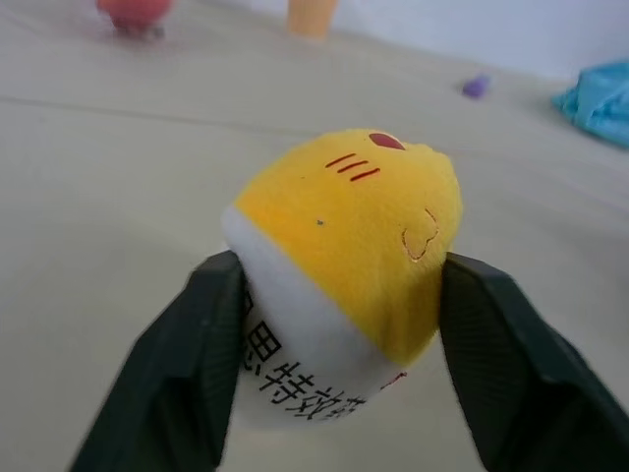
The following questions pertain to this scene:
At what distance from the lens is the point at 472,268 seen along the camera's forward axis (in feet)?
0.265

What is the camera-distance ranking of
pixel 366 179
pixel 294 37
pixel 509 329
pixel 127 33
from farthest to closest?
pixel 294 37, pixel 127 33, pixel 366 179, pixel 509 329

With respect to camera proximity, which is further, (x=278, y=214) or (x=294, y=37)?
(x=294, y=37)

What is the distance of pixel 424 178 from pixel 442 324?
0.035 m

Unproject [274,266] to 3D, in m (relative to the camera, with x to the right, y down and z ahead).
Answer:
(-0.008, 0.006, 0.081)

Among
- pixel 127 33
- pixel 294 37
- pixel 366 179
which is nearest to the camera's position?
pixel 366 179

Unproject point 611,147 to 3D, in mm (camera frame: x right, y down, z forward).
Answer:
(391, -118, 504)

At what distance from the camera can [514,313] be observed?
0.067 meters

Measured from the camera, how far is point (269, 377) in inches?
3.39

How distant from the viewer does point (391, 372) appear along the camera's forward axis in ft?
0.283

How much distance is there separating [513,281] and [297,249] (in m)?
0.043

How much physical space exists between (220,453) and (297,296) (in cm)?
3.2

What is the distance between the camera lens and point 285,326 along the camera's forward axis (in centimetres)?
8.1

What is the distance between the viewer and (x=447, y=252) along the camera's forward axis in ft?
0.311

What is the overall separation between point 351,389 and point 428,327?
2.3 cm

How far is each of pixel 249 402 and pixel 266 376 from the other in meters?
0.012

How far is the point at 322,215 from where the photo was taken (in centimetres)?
8.5

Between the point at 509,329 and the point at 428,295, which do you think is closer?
the point at 509,329

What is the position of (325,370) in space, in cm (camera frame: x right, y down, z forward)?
(0.2, 2.8, 8.2)

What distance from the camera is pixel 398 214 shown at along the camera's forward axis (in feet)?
0.282

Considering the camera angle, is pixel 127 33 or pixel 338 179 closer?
pixel 338 179

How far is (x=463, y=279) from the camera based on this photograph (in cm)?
8.0

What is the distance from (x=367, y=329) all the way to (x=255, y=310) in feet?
0.080
